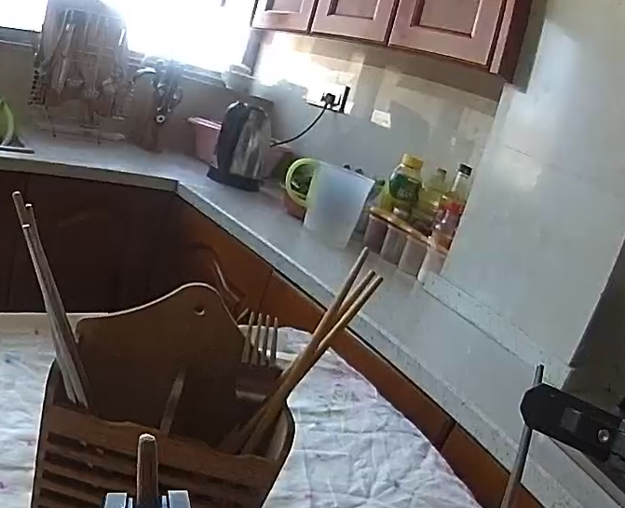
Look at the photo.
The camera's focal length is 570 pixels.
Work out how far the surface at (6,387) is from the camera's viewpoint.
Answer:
about 0.455 m
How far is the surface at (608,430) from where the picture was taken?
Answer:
about 0.195 m
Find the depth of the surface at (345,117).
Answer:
about 1.769 m
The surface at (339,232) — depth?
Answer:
about 1.257 m
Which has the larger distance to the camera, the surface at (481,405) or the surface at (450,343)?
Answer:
the surface at (450,343)
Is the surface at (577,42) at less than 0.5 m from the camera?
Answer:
no
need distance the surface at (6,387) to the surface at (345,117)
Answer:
about 1.472 m
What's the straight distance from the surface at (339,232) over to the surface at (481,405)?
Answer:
about 0.617 m
